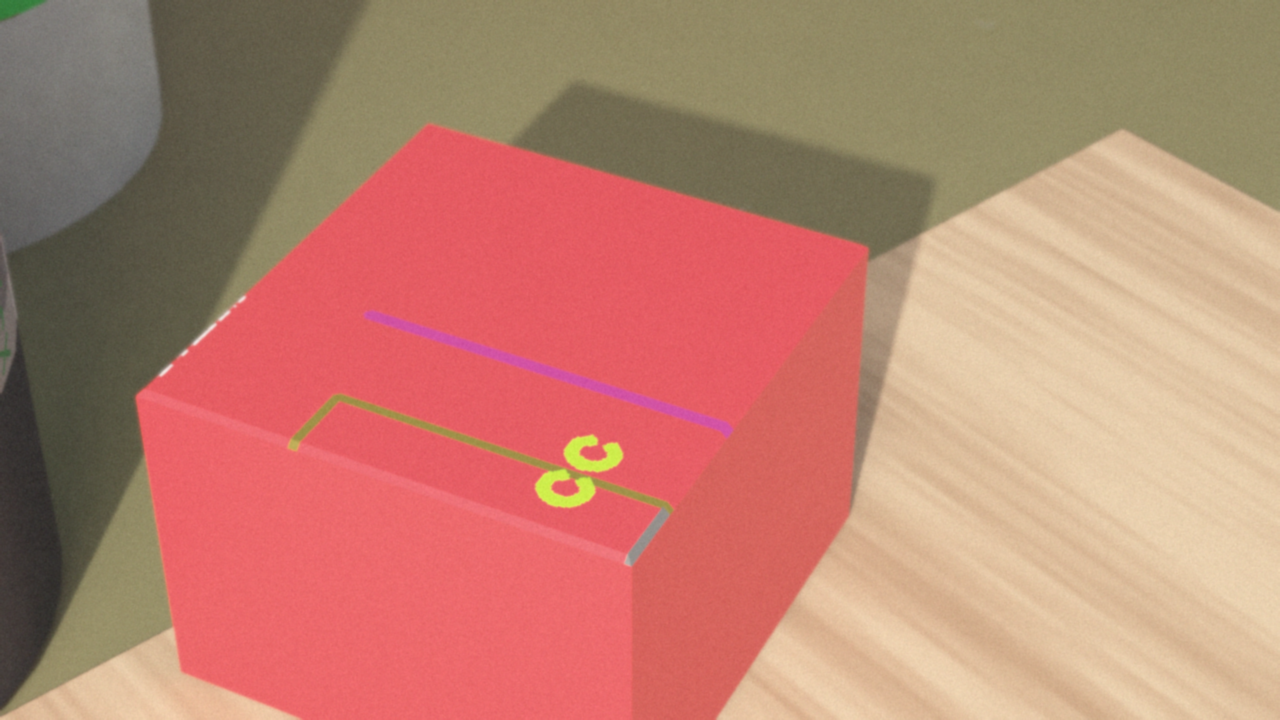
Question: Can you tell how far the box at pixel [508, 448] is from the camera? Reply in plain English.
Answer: It's 10.7 inches away.

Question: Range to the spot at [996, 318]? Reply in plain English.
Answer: Somewhere near 14.6 inches.

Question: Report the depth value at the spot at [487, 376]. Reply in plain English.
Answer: Maybe 11.1 inches.

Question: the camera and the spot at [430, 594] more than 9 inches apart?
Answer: Yes.

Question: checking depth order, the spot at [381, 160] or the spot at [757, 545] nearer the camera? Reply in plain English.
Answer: Should be the spot at [757, 545].

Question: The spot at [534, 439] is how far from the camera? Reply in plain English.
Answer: Roughly 10.8 inches from the viewpoint.

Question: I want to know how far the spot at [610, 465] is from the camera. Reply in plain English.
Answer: About 10.6 inches.

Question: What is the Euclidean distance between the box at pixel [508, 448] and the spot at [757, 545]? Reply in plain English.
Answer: Best guess: 1.6 inches.

